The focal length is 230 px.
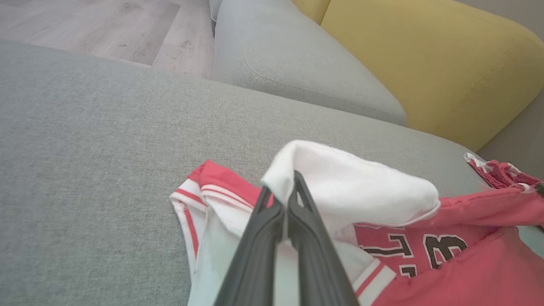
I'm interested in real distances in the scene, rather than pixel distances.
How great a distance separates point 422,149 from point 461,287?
270 millimetres

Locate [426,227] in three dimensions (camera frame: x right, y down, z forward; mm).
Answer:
(162, 78, 230)

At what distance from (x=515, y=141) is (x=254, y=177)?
0.960 m

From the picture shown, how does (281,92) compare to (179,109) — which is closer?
(179,109)

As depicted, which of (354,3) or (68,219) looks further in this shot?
(354,3)

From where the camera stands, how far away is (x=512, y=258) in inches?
9.19

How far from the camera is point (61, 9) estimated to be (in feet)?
3.861

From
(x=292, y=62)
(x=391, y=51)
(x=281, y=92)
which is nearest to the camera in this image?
(x=281, y=92)

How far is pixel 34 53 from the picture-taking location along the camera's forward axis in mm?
266

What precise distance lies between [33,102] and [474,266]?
1.436ft

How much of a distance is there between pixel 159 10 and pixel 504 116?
2.009 metres

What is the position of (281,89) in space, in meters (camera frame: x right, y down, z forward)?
(0.021, -0.147, 0.542)

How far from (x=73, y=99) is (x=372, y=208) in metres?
0.272

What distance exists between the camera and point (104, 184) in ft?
0.538

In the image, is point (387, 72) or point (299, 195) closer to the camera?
point (299, 195)

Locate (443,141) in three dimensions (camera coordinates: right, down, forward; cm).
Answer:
(41.5, -2.9, 53.3)

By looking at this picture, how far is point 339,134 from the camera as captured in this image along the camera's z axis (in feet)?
1.094

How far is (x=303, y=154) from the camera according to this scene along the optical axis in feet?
0.375

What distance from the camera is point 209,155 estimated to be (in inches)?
8.48

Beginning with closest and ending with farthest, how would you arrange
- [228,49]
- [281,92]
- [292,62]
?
[281,92] < [292,62] < [228,49]

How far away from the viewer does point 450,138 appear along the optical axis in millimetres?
708

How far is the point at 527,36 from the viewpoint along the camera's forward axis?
21.36 inches

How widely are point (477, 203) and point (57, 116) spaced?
0.414 metres
